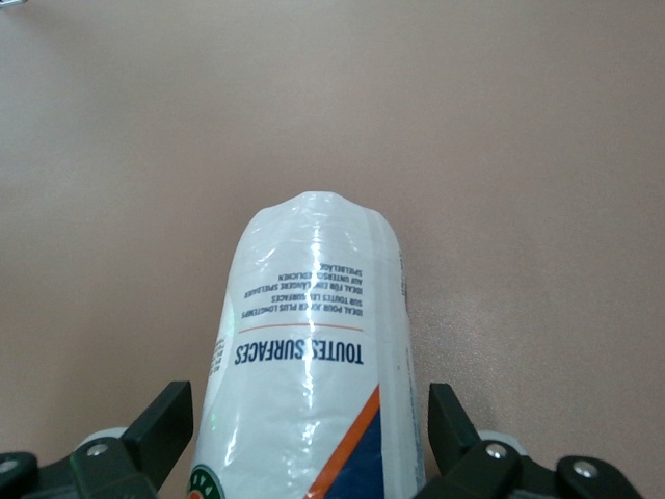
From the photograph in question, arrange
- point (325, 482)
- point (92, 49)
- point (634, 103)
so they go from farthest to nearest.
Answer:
point (92, 49) → point (634, 103) → point (325, 482)

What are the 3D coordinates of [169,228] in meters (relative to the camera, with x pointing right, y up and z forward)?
(-0.113, 0.018, 0.274)

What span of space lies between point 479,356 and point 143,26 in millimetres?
555

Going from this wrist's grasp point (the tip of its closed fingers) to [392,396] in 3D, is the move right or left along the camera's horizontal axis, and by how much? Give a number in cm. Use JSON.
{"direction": "right", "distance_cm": 2.7}

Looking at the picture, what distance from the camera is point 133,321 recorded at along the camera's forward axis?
0.765 feet

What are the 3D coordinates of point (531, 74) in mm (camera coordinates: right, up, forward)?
(146, 134, 297)

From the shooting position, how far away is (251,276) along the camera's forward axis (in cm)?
14.8

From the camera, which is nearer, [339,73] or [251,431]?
[251,431]

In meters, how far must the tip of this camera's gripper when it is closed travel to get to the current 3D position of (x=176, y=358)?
0.09

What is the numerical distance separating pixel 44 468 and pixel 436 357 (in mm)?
149

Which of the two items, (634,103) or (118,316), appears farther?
(634,103)

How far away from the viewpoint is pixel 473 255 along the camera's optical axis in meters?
0.21

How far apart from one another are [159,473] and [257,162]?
22.0 cm

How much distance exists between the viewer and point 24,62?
0.51 metres

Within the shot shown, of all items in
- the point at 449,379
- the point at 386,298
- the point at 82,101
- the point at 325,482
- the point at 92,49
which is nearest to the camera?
the point at 325,482

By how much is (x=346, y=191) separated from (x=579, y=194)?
0.444 ft

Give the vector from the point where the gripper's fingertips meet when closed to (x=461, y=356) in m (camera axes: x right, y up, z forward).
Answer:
(0.068, 0.015, 0.021)

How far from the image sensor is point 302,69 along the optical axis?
364mm

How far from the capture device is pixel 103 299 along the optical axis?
0.25 meters

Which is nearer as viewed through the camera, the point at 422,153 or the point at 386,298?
the point at 386,298

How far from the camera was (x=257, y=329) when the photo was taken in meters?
0.13

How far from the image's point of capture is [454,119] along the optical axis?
0.28 meters

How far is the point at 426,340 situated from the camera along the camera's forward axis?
0.19m

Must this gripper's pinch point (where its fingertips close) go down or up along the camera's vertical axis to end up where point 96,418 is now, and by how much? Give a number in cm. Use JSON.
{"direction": "down", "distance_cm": 2.1}

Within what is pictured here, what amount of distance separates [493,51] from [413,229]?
0.19m

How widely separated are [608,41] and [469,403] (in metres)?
0.30

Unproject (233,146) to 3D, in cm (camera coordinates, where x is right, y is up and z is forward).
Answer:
(-8.0, 8.5, 31.5)
